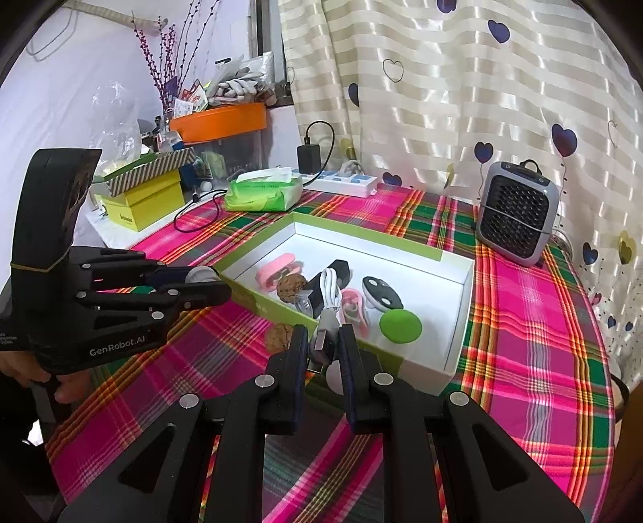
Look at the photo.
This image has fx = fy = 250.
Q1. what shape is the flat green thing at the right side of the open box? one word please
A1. round

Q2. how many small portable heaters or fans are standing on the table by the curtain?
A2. there is just one.

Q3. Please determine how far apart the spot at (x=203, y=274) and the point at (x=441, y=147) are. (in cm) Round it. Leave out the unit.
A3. 49

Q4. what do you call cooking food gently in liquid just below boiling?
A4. simmering

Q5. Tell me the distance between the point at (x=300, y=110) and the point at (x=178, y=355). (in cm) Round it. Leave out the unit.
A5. 58

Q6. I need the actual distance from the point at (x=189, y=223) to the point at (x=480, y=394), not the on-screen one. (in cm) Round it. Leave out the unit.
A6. 50

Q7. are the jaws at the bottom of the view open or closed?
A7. nearly closed

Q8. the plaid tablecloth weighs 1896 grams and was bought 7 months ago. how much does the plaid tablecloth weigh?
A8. the plaid tablecloth weighs 1896 grams.

